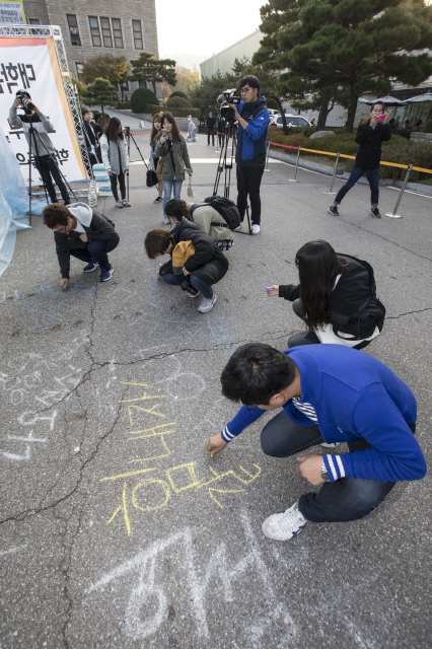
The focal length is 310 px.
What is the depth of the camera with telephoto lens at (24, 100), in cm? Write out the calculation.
Edge pixels: (19, 89), (29, 108)
Actual size ~ 34.5 cm
Size in pixels = sqrt((29 - 19)**2 + (108 - 89)**2) = 21 px
Distance = focal length * actual size / size in pixels = 310 * 34.5 / 21 = 509.3 cm
